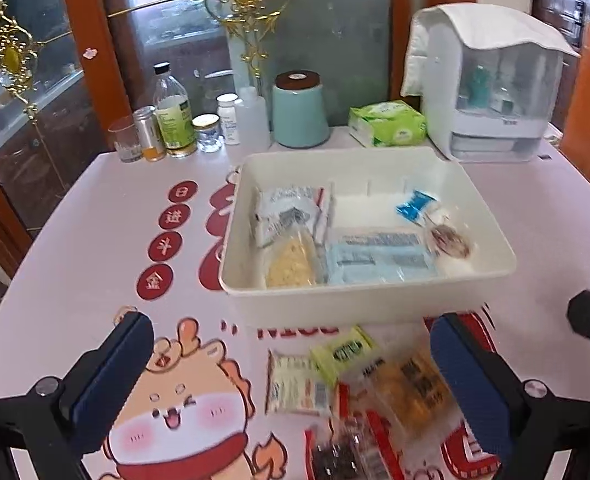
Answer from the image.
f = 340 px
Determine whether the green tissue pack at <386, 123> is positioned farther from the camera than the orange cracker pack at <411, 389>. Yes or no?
yes
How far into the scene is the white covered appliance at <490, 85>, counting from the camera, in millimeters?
approx. 484 millimeters
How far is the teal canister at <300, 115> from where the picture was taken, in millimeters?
approx. 601 millimeters
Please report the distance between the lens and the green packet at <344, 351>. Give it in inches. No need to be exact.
approx. 13 inches
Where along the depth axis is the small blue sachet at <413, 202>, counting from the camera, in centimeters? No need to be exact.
approx. 48 centimeters
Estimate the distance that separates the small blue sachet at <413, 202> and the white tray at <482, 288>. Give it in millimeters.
approx. 194 millimeters
